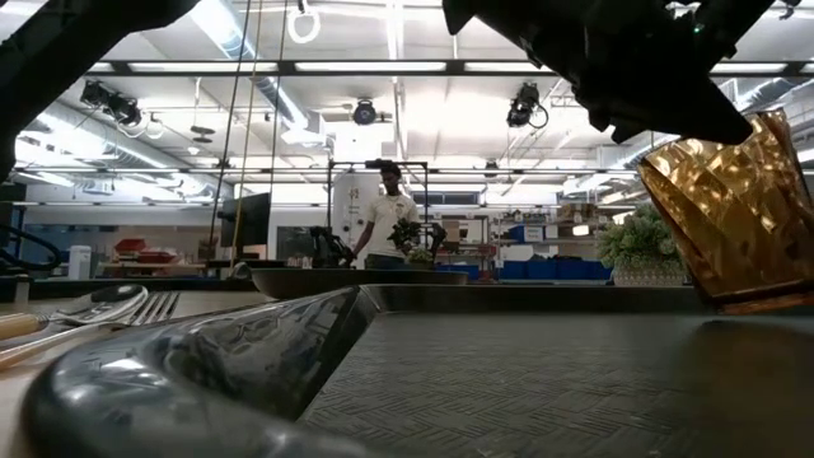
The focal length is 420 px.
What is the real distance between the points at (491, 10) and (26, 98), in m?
0.404
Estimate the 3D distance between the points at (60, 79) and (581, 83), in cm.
43.9
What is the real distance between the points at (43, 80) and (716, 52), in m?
0.662
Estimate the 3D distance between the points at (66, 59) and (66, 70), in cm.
1.2
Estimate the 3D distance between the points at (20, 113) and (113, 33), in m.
0.111
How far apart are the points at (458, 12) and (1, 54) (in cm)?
38.2
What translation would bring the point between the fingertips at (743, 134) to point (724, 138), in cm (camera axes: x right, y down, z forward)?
-0.7, 0.1, 0.6
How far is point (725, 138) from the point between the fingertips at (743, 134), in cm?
1.0
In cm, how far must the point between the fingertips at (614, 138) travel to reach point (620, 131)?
1.2
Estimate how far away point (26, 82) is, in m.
0.355
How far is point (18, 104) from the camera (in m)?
0.366
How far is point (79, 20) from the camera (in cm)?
34.4
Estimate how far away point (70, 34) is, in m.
0.348
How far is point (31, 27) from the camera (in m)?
0.348
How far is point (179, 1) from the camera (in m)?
0.376
